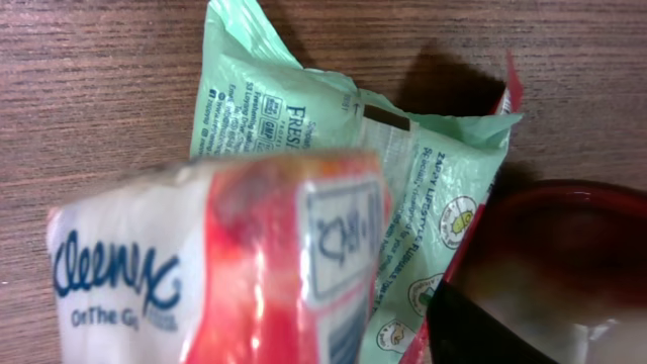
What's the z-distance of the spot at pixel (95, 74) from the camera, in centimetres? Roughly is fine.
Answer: 9 cm
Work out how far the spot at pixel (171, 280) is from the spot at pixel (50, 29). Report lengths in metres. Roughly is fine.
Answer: 0.07 m
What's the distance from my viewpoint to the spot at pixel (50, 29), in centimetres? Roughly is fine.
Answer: 8 cm
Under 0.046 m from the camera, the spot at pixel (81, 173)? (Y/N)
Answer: N
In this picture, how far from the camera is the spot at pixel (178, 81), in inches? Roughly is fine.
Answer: 4 in
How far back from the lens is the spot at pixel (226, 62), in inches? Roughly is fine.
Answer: 3 in
